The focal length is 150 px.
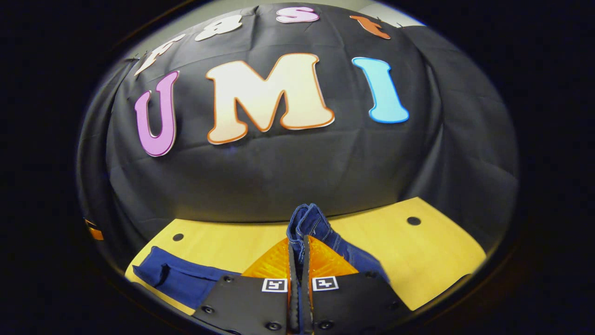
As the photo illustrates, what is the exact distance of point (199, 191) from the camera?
583 mm

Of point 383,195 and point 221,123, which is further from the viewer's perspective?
point 383,195

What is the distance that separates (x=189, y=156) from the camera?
514mm

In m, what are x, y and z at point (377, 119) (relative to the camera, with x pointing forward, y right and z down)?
(0.502, 0.319, -0.237)

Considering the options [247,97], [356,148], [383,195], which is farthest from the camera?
[383,195]

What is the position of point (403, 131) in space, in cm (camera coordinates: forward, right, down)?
(53.2, 48.4, -20.7)

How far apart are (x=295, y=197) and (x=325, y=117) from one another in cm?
38.6

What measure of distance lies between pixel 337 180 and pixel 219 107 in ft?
1.892

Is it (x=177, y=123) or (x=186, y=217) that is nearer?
(x=177, y=123)

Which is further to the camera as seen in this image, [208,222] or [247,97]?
[208,222]

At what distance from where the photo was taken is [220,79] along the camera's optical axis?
0.389 metres

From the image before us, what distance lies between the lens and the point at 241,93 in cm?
42.8

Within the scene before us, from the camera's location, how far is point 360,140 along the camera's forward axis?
0.539 meters

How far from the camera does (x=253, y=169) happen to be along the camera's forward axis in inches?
22.12

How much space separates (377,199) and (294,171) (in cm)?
46.9

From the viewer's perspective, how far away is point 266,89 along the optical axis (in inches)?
16.92

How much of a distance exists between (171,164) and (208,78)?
1.528 ft

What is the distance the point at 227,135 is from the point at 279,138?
0.196 meters

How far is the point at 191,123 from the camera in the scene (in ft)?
1.518

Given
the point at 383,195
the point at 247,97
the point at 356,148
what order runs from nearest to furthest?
the point at 247,97, the point at 356,148, the point at 383,195

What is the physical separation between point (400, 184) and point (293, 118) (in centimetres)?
66.1

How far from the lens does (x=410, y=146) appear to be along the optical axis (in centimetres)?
56.6

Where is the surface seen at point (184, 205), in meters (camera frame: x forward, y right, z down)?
(0.605, -0.608, 0.210)
